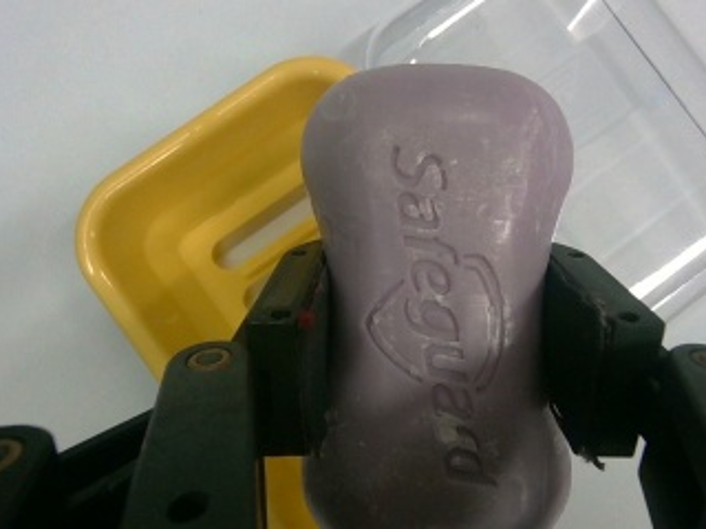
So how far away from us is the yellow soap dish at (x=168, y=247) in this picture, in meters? I'd estimate 0.156 m.
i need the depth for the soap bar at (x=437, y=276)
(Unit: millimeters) 67 mm or so.
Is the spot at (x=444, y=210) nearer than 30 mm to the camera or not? nope
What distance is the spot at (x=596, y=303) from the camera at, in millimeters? The spot at (x=596, y=303) sits about 67 mm away.
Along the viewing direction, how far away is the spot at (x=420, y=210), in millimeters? About 67 mm from the camera.
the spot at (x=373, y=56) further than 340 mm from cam nope
